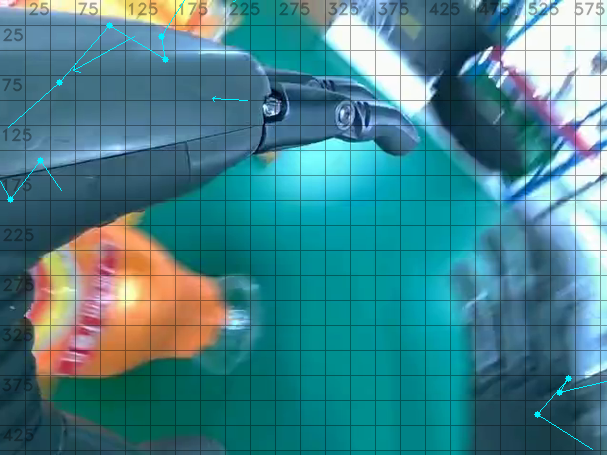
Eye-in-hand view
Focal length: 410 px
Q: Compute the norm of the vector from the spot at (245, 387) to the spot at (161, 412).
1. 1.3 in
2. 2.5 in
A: 2
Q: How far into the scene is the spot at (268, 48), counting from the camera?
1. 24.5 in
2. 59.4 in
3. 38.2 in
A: 1
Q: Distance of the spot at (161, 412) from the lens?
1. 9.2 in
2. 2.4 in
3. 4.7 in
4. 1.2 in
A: 1
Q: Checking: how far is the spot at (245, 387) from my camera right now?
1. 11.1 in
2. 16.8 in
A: 1
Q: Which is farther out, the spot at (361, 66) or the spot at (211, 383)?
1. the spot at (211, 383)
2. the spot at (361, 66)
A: 2
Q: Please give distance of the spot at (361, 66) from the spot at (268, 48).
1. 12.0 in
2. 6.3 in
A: 1
